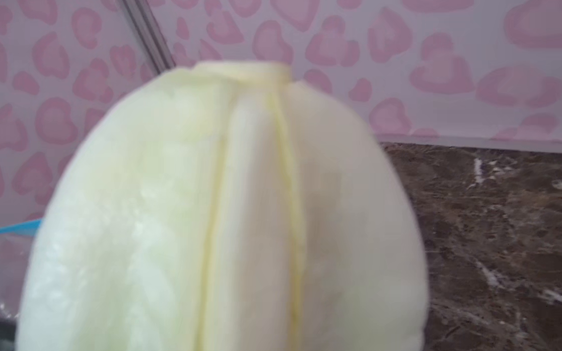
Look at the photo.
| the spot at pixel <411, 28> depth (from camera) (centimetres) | 45 |
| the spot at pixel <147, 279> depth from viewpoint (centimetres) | 5 |
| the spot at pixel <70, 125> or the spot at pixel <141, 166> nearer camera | spot at pixel <141, 166> |
